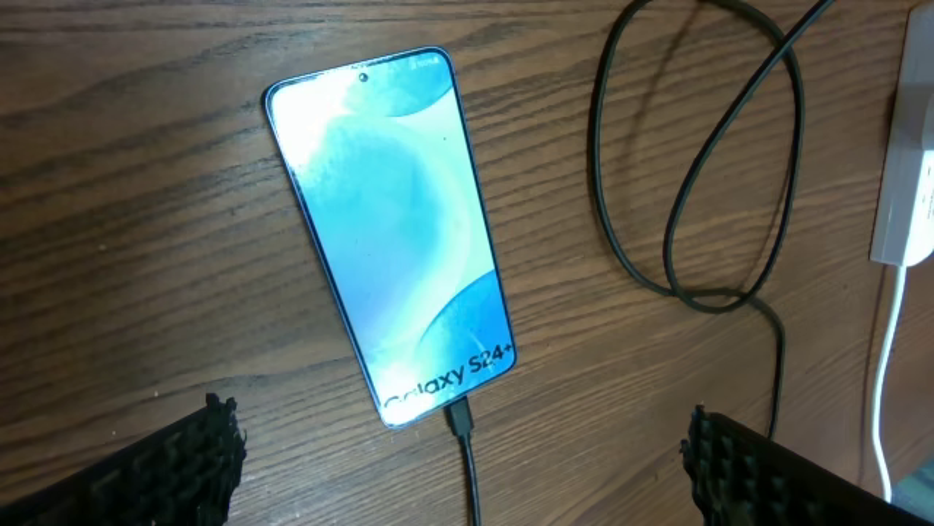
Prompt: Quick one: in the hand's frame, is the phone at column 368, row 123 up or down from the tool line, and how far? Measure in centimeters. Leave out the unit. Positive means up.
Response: 4.0

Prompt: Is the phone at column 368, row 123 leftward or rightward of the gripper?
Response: left

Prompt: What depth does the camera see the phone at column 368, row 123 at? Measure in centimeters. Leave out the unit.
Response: 18.4

